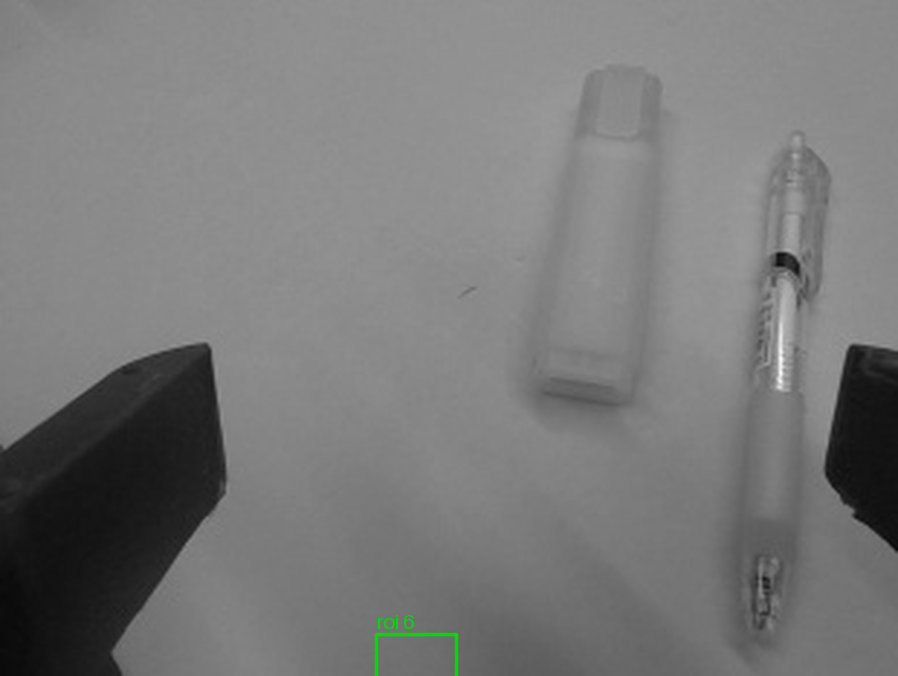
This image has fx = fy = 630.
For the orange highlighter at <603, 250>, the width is 26 mm.
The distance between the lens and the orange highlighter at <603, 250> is 164 mm.
